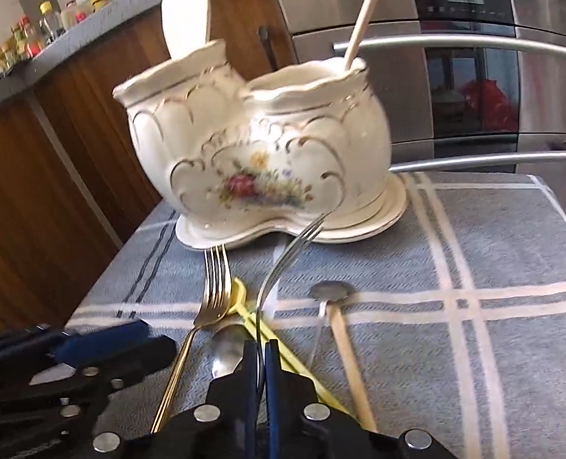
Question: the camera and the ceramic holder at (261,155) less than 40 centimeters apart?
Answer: Yes

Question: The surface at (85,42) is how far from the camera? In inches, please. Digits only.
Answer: 14.8

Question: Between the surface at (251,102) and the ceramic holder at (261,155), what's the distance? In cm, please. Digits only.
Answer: 3.3

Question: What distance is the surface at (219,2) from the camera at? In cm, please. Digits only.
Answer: 38.2

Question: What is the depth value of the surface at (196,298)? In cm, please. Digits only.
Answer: 22.4

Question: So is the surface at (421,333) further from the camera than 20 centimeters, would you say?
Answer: No

